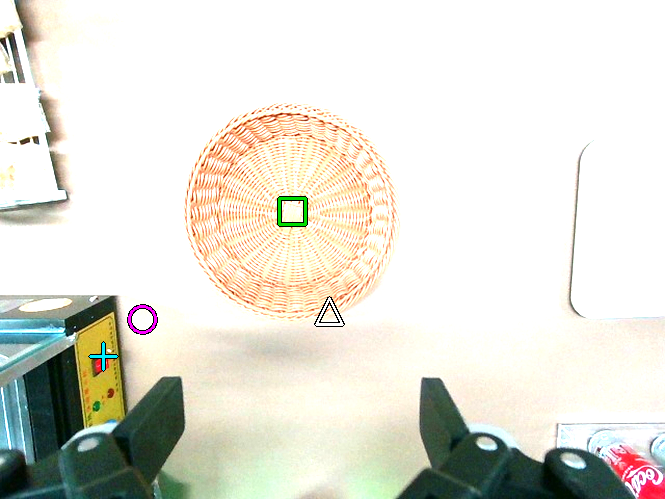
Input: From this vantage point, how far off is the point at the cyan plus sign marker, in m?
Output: 0.572 m.
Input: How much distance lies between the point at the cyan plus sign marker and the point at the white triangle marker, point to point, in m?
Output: 0.331 m.
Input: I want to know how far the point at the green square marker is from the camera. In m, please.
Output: 0.579 m.
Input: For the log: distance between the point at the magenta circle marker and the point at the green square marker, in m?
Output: 0.291 m.
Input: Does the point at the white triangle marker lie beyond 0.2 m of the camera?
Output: Yes.
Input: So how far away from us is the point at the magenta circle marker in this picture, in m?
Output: 0.623 m.
